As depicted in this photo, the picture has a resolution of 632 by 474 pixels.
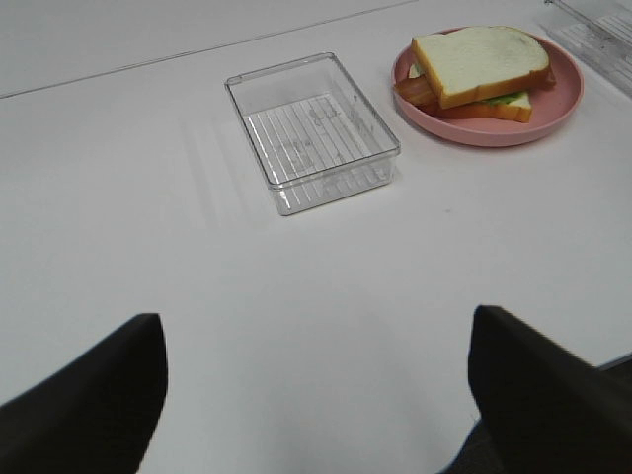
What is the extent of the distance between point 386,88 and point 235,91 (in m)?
0.185

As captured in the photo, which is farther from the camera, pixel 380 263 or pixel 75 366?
pixel 380 263

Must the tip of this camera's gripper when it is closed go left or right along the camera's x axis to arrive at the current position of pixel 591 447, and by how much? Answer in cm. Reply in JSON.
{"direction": "right", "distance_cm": 4.1}

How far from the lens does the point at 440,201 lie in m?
0.475

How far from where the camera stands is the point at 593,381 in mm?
83

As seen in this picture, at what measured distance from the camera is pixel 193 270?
43.9 centimetres

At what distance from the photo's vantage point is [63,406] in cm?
7.8

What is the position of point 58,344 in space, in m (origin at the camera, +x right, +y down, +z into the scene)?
(-0.206, 0.104, 0.397)

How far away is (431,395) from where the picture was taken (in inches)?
13.82

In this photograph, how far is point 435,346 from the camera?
0.376 m

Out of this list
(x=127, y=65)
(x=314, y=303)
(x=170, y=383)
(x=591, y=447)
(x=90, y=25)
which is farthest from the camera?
(x=90, y=25)

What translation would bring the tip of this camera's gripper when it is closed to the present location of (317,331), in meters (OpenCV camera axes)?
(0.003, 0.061, 0.270)

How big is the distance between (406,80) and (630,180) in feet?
0.806

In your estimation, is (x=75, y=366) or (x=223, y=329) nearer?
(x=75, y=366)

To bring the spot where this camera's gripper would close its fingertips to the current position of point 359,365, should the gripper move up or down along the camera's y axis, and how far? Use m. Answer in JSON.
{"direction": "down", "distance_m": 0.082}

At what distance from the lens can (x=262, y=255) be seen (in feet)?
1.462

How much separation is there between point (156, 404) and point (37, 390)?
0.035 metres

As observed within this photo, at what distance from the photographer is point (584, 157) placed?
0.503m

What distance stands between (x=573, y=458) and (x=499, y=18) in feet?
2.391

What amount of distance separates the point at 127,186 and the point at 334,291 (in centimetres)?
25.4

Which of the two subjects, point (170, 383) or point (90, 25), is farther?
point (90, 25)

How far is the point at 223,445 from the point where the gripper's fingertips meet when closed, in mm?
258

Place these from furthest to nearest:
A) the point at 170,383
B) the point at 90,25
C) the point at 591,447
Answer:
the point at 90,25 > the point at 170,383 > the point at 591,447

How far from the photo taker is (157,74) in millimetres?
653

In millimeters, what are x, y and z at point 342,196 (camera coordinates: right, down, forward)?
(28, -19, 483)

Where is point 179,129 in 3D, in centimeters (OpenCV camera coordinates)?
(-15.8, -10.0, 57.3)

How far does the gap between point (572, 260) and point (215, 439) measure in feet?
1.058
